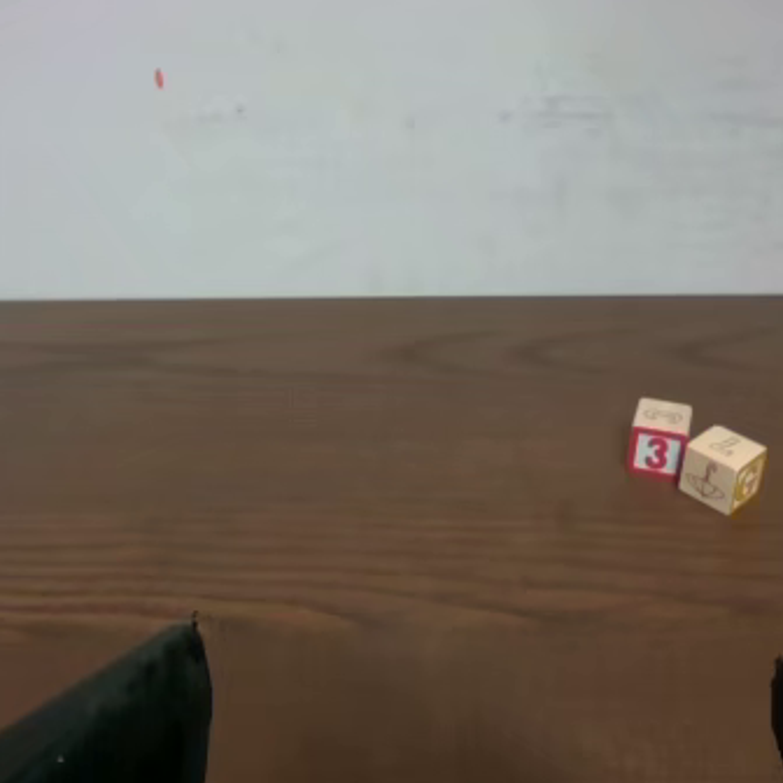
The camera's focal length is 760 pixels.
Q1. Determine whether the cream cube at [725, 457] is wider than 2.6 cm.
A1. yes

